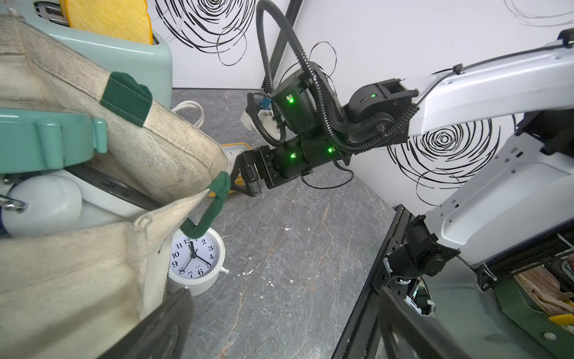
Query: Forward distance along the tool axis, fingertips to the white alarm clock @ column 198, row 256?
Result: 15.4 cm.
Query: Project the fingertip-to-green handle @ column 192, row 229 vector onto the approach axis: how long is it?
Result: 11.6 cm.
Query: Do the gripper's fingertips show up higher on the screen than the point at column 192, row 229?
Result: No.
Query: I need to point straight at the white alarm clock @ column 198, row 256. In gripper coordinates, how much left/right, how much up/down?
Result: Left: 12.7 cm, then down: 13.6 cm.
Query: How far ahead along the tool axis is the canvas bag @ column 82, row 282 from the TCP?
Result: 0.6 cm.
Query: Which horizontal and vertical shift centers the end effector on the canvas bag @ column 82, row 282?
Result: Left: 10.2 cm, then up: 0.1 cm.
